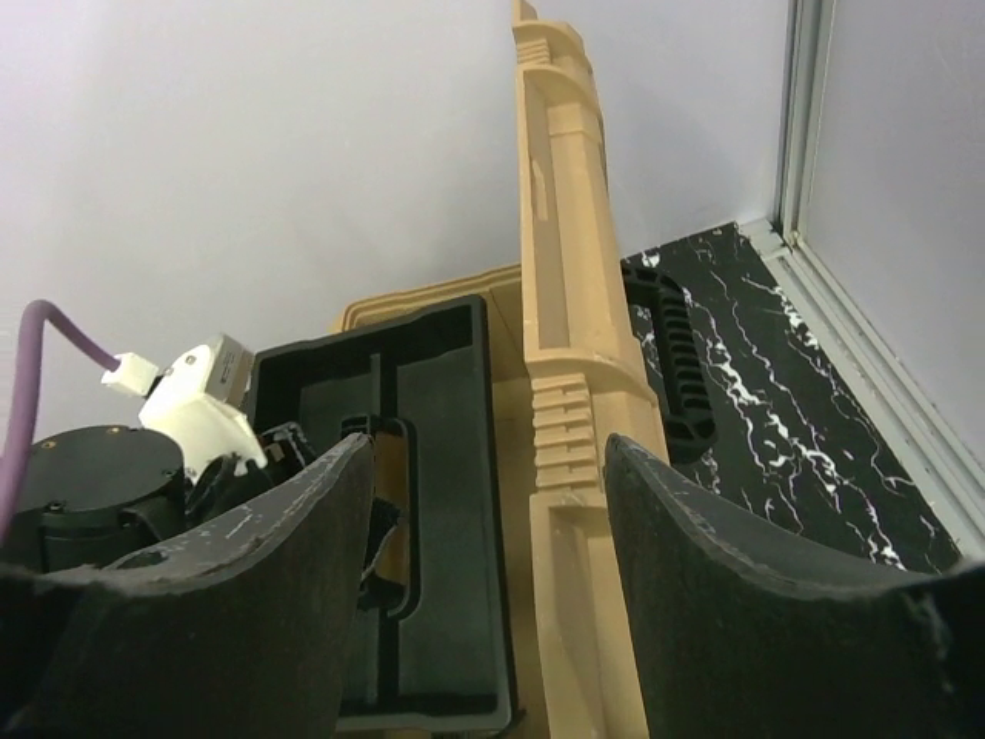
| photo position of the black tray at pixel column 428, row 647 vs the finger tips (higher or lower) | lower |
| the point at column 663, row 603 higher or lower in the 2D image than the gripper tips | lower |
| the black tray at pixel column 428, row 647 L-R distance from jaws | left 4.3 cm |
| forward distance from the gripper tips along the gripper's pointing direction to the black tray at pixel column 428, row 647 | 3.4 cm |
